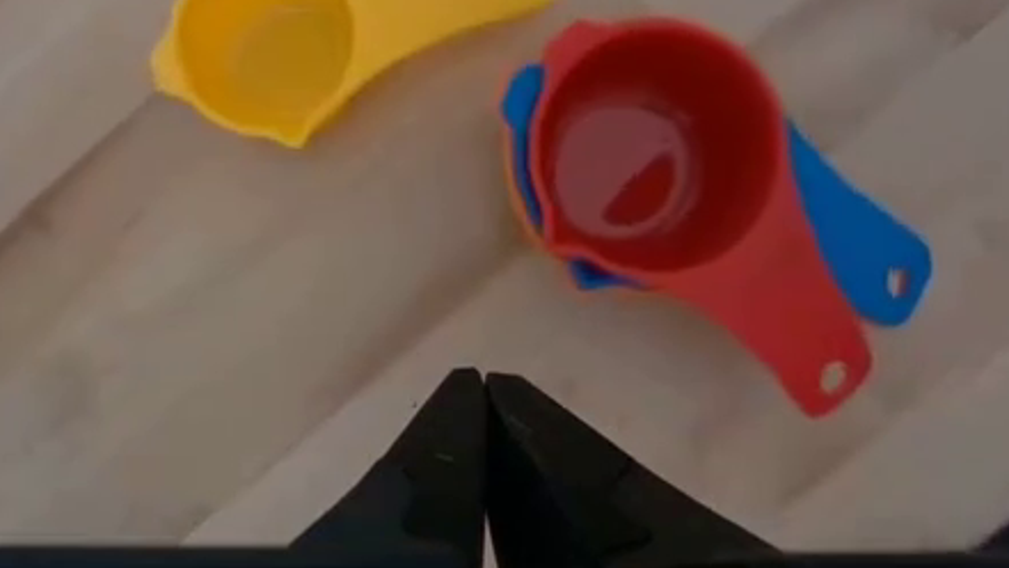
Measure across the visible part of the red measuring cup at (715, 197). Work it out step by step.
True size ~ 6.5 cm
Endpoints: (656, 290), (777, 101)
Size in pixels = sqrt((777 - 656)**2 + (290 - 101)**2) = 224 px
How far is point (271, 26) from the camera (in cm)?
27.7
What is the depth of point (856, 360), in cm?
23.3
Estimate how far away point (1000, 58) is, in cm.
27.2
